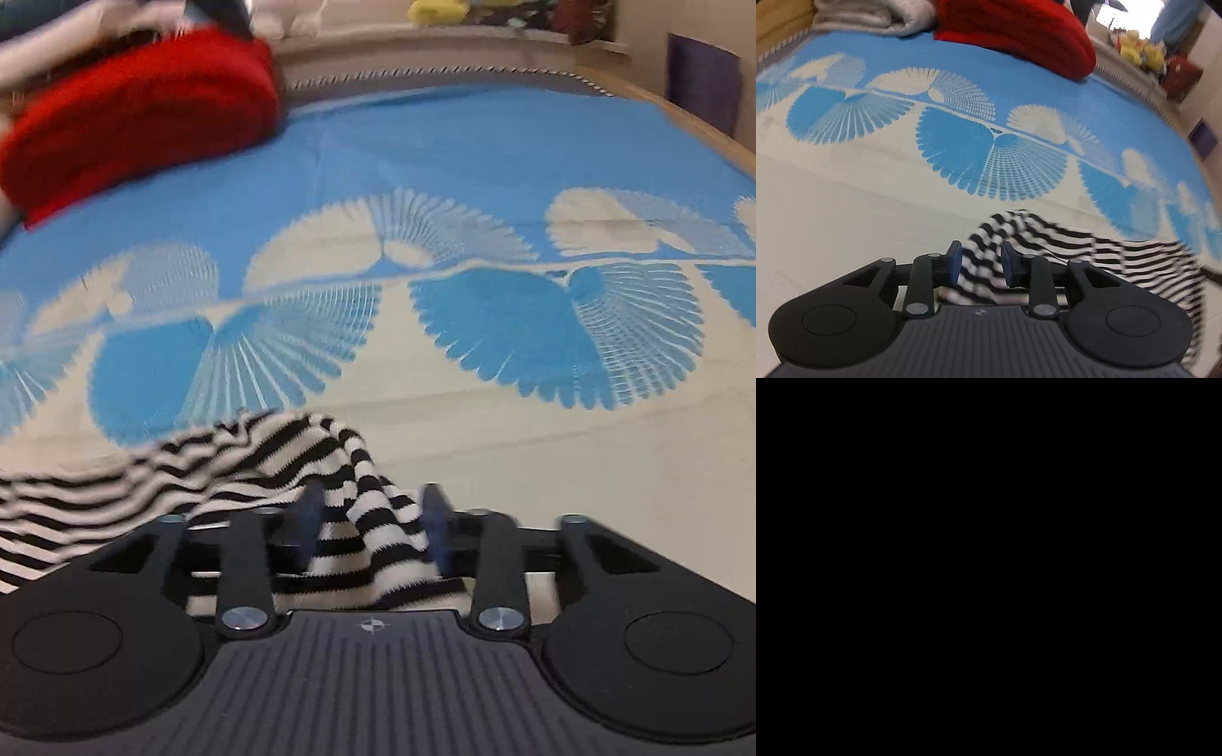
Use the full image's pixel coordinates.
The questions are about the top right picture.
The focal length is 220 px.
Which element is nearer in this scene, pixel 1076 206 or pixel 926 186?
pixel 926 186

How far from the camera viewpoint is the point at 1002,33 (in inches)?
21.94

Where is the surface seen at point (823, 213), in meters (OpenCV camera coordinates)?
(-0.189, 0.022, 0.203)

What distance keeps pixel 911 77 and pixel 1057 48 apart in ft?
1.605

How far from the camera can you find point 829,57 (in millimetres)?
380

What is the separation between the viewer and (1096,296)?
62 mm

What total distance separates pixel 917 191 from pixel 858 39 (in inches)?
24.54

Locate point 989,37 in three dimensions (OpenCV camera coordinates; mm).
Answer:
(18, -509, 569)

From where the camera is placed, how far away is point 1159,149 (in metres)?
0.582

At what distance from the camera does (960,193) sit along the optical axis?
27.0 cm

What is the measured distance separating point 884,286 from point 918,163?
0.732 ft

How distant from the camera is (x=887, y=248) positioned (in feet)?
0.684

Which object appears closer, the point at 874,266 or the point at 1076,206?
the point at 874,266

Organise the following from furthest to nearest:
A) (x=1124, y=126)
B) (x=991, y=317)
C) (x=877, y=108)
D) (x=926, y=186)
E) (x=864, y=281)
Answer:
(x=1124, y=126)
(x=877, y=108)
(x=926, y=186)
(x=864, y=281)
(x=991, y=317)

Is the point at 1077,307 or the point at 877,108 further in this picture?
the point at 877,108

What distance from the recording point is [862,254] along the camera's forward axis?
0.197 metres

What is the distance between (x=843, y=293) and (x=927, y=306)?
0.104 feet

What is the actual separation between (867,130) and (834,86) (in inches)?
7.21

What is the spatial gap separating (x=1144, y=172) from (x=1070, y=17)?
52.8 cm

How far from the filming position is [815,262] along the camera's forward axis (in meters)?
0.173

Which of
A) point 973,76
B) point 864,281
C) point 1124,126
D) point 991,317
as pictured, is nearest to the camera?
point 991,317

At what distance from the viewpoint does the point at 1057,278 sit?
9.1cm

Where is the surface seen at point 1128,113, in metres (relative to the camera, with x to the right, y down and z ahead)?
(0.549, -0.310, 0.652)
